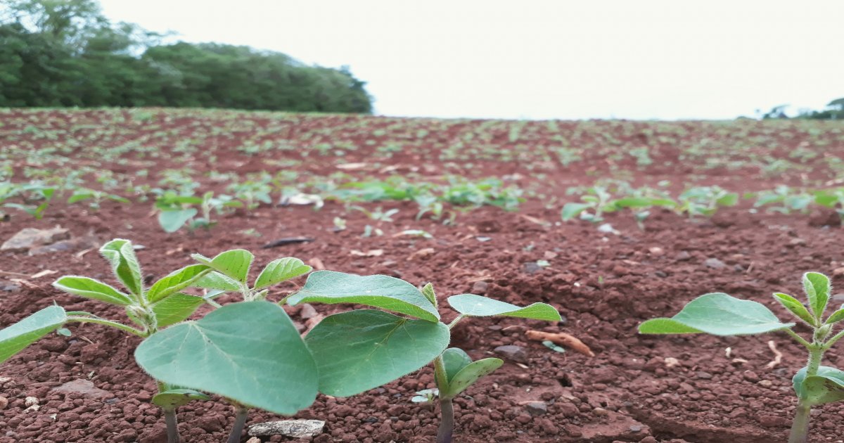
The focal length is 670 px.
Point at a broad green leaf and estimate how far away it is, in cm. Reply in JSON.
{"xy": [236, 357], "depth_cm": 16.2}
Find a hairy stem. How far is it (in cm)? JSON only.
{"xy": [107, 323], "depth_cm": 18.7}
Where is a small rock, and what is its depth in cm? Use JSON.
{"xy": [288, 427], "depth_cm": 23.3}
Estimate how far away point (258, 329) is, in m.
0.17
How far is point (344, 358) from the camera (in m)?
0.19
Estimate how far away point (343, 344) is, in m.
0.19
